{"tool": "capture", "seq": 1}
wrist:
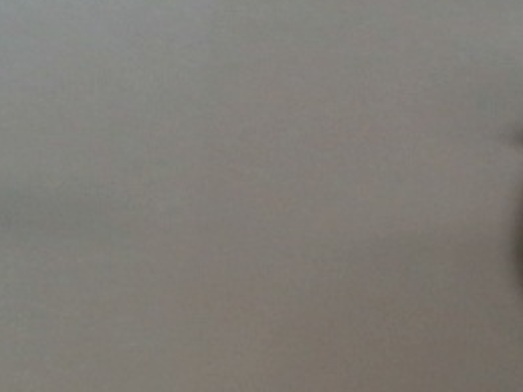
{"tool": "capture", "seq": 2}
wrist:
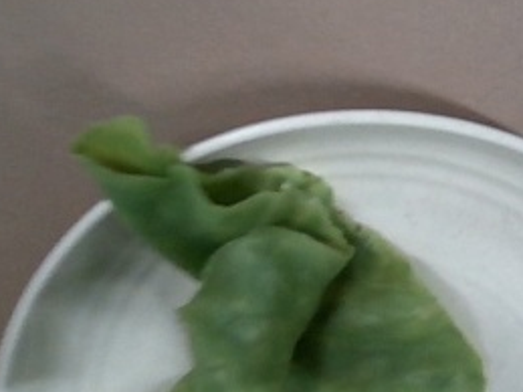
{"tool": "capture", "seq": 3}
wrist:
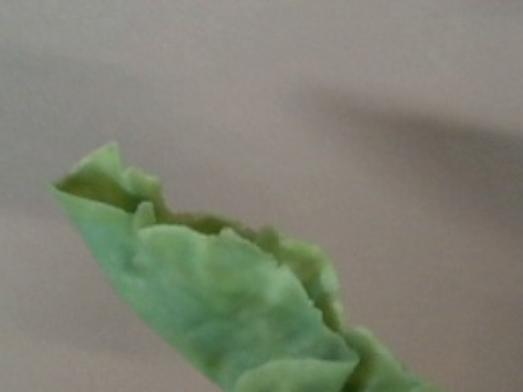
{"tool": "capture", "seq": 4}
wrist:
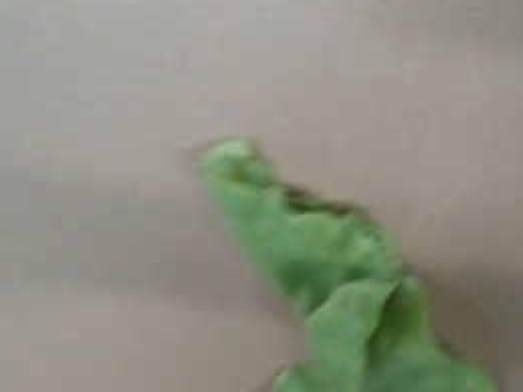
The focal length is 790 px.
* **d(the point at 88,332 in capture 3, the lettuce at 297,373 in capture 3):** 21.9 cm
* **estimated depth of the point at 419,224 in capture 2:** 19.7 cm
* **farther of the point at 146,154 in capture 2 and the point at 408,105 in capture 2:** The point at 408,105 in capture 2
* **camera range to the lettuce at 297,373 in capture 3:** 14.0 cm
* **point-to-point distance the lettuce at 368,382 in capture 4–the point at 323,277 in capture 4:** 3.8 cm
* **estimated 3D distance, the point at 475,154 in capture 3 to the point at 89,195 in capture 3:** 15.7 cm
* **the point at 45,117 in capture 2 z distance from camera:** 21.3 cm
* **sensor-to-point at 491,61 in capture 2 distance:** 19.0 cm
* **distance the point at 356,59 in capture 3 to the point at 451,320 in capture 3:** 10.8 cm
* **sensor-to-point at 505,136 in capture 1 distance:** 48.0 cm
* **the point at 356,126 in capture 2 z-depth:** 17.5 cm
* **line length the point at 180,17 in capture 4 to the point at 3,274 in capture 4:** 11.2 cm
